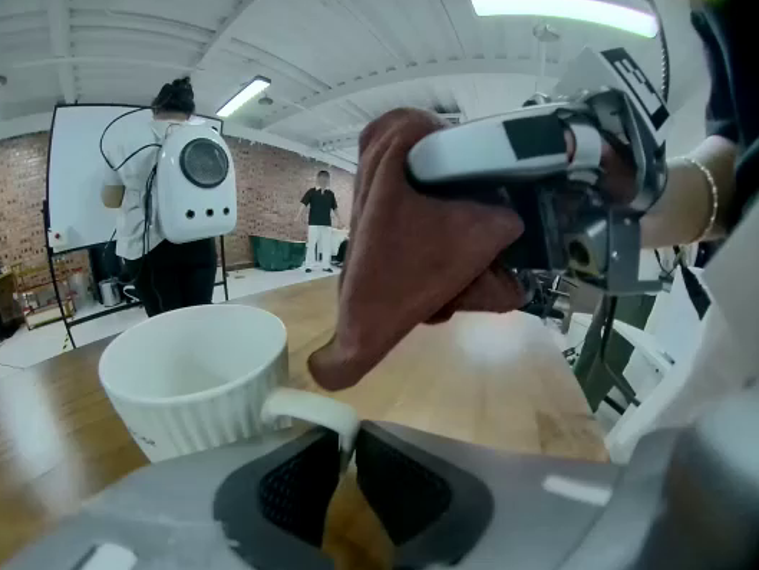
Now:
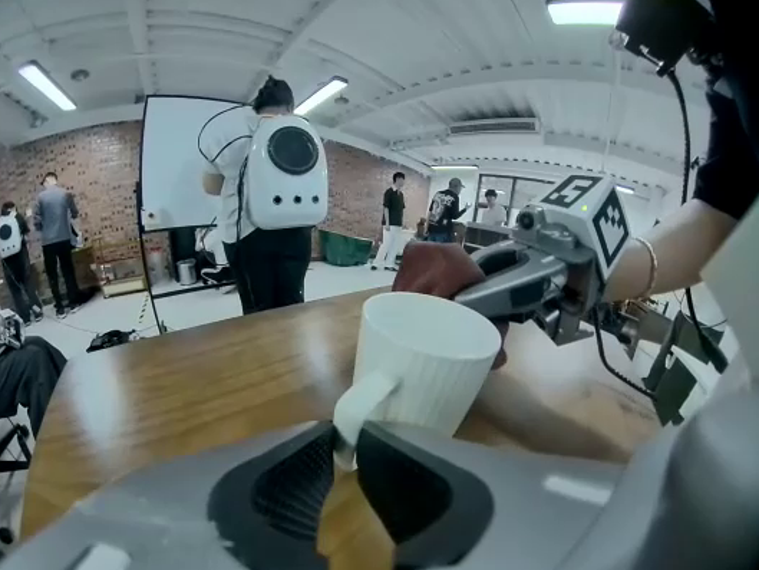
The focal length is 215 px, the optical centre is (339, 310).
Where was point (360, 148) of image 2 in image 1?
[289, 149]
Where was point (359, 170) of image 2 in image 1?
[288, 171]
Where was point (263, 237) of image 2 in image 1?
[168, 250]
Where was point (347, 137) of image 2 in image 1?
[275, 138]
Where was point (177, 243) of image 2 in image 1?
[97, 261]
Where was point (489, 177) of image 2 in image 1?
hidden
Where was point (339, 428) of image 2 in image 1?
on the gripper
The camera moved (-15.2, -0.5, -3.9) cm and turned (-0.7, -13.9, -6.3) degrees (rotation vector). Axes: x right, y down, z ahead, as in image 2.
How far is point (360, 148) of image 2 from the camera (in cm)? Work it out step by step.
In image 1: (289, 149)
Lens distortion: too large to triangulate
Depth by eye ≈ 357.7 cm
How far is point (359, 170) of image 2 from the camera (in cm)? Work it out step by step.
In image 1: (288, 171)
Lens distortion: too large to triangulate
Depth by eye ≈ 371.6 cm
